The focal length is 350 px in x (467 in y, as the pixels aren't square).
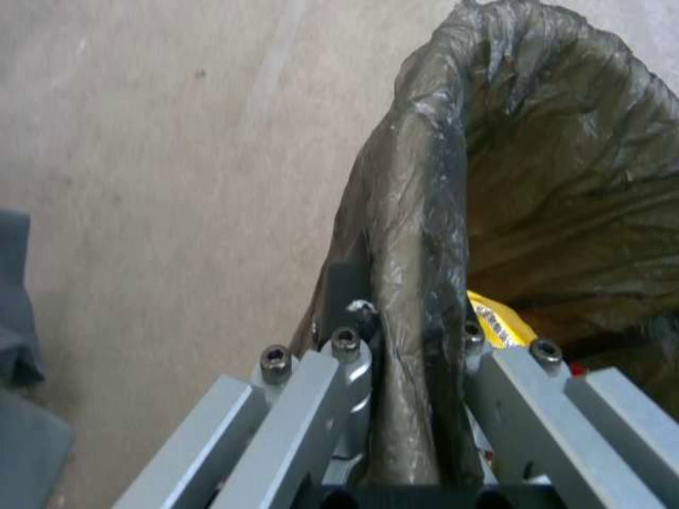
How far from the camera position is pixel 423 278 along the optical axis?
0.11 meters

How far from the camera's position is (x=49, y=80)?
0.70 metres

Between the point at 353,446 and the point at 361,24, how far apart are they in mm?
778

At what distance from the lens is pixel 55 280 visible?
0.51 metres

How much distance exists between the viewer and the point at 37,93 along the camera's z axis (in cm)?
68.2

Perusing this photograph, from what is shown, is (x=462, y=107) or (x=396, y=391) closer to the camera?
(x=396, y=391)

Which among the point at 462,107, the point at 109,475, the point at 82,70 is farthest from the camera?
the point at 82,70

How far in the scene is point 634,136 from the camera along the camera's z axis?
187 millimetres

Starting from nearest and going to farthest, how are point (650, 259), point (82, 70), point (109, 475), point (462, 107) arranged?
point (462, 107) < point (650, 259) < point (109, 475) < point (82, 70)

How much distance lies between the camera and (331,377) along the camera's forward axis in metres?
0.09

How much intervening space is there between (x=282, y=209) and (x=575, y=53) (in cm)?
43.5

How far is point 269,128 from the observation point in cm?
62.7

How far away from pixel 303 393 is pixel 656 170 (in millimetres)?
216

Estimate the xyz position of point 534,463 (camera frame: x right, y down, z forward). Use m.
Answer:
(0.045, 0.036, 0.079)

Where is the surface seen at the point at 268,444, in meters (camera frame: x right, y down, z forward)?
(-0.015, 0.029, 0.072)

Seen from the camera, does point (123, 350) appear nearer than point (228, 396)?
No

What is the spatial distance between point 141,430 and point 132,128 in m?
0.42

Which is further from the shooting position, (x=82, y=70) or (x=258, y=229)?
(x=82, y=70)

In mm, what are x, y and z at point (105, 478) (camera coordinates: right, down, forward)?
(-280, 198, 406)

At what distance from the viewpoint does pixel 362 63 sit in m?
0.70

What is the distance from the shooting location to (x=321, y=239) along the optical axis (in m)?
0.53

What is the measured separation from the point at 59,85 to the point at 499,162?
850 mm

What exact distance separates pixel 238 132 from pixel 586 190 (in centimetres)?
55.2
